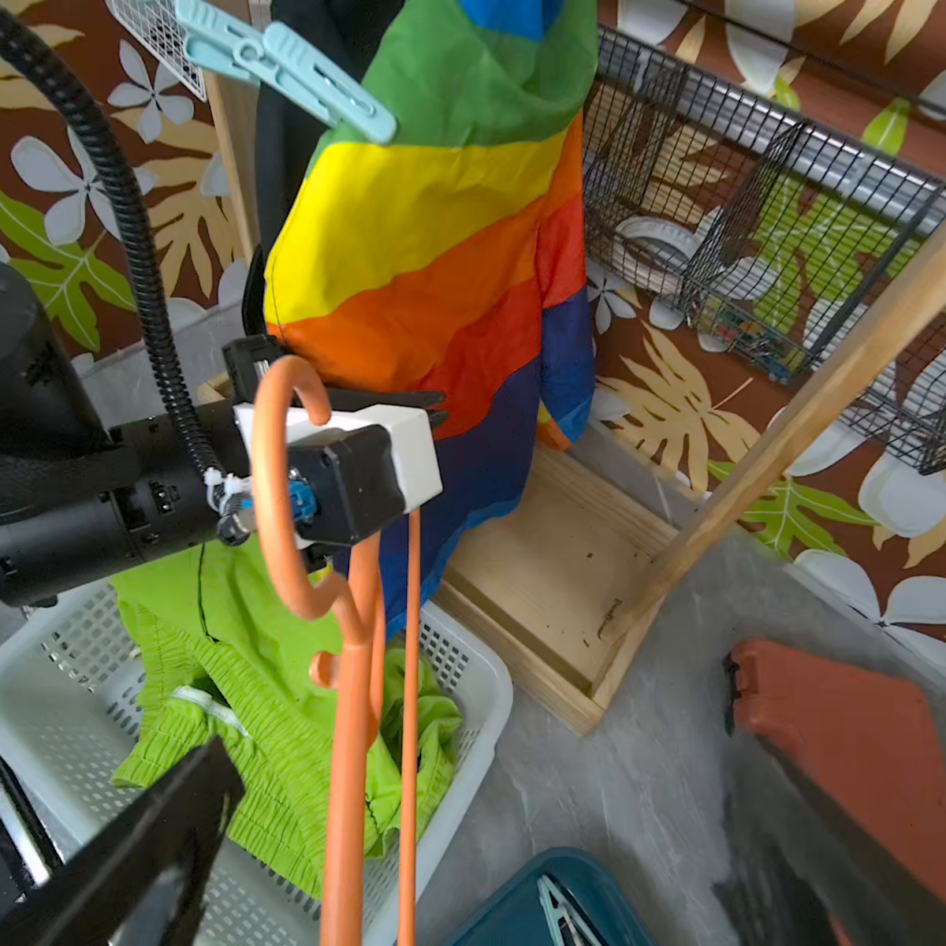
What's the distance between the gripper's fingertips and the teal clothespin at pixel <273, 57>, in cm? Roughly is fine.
27 centimetres.
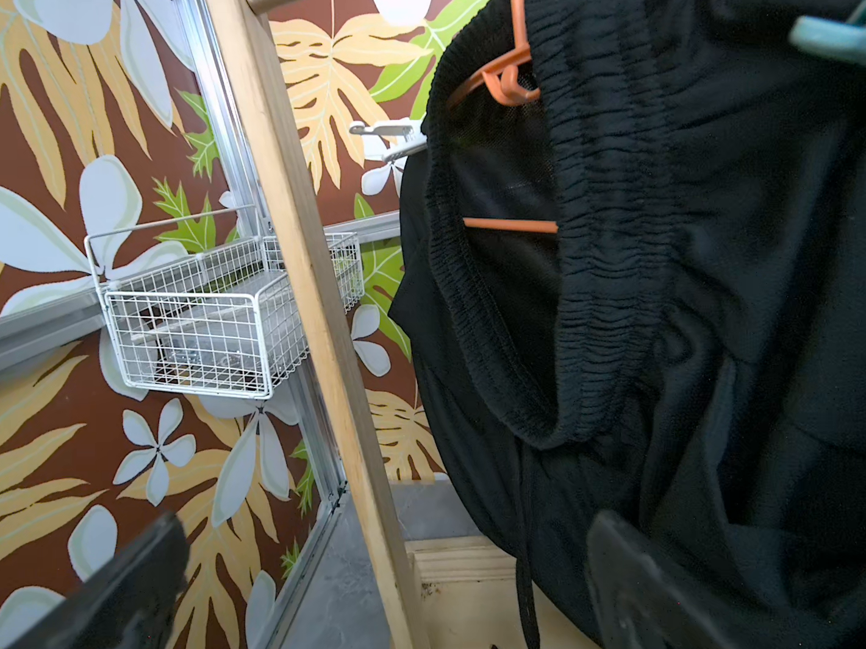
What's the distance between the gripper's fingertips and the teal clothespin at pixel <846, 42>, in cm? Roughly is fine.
15 centimetres.
